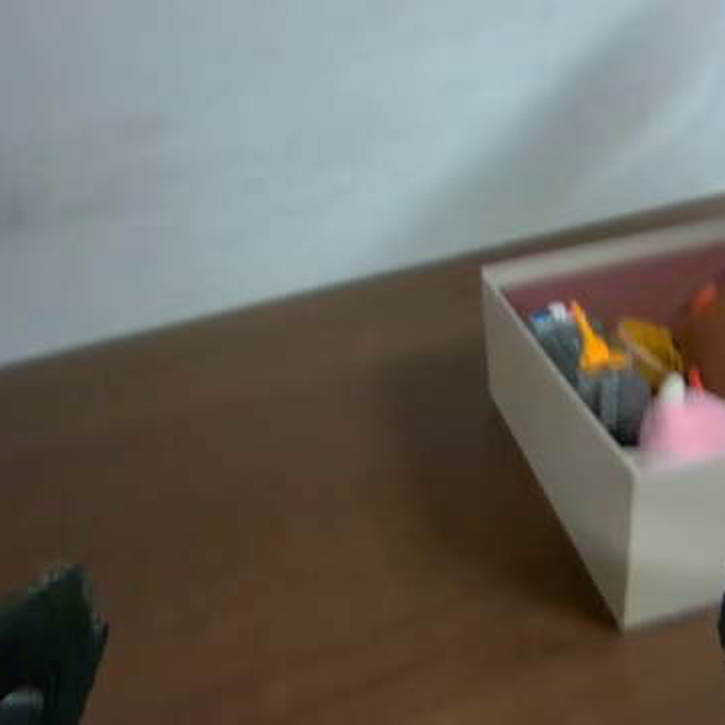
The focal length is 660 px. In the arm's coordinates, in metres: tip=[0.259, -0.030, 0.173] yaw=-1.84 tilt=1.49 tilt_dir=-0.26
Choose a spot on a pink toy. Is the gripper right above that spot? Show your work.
Pink toy: at (699, 425)
Going straight down, the gripper lands: below the picture
Error right in the picture ~ 0.120 m
Error up in the picture ~ 0.188 m
Picture right, in the arm's axes = (cos(yaw), sin(yaw)) = (cos(-1.84), sin(-1.84)) = (-0.266, -0.964)
Picture up, in the arm's axes = (-sin(yaw), cos(yaw)) = (0.964, -0.266)
Move = error right * picture right + error up * picture up = 0.120 * (-0.266, -0.964) + 0.188 * (0.964, -0.266) = (0.149, -0.166) m
New position = tip + move = (0.259, -0.030) + (0.149, -0.166) = (0.408, -0.196) m
Length of the move = sqrt(0.149**2 + (-0.166)**2) = 0.223 m
Lined up (within 0.02 m)? 0.223 >= 0.02, so no
